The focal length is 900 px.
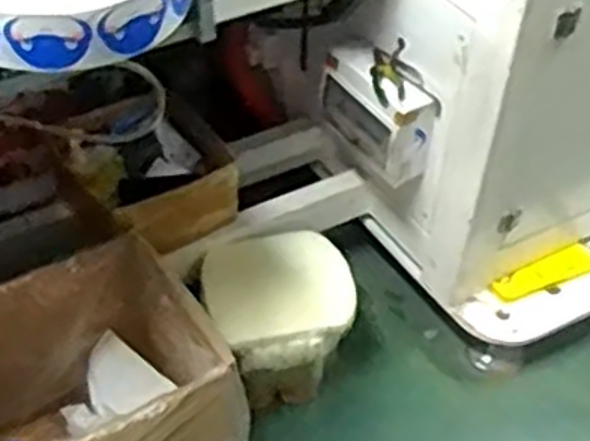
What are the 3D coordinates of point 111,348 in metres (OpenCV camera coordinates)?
(-0.338, 0.237, 1.639)

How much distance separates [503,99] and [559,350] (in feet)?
2.211

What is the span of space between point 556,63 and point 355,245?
579mm

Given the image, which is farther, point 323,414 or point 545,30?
point 323,414

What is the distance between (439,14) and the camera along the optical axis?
1604 millimetres

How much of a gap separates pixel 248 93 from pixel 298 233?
46.8 cm

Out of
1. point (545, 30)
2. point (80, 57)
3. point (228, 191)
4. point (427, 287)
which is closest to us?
point (80, 57)

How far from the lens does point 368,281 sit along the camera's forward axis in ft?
6.312

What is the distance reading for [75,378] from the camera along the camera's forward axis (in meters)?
1.641

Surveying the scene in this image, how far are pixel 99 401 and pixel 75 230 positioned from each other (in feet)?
1.104

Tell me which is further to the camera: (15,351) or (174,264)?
(174,264)

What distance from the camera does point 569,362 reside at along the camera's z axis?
6.249 feet

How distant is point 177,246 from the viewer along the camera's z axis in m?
1.683

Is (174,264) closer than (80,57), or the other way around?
(80,57)

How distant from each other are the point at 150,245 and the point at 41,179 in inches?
15.74

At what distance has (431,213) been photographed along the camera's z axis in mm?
1763

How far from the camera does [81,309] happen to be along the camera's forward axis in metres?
1.585

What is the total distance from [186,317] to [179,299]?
5.0cm

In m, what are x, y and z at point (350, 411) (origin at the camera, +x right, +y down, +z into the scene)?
(0.107, 0.370, 1.732)

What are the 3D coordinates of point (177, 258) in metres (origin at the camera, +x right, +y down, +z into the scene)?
(-0.225, 0.074, 1.722)

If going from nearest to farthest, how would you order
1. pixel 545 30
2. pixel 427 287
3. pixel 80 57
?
pixel 80 57, pixel 545 30, pixel 427 287

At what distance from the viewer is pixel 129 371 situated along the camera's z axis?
164.5 cm

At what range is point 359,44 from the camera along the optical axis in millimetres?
1691
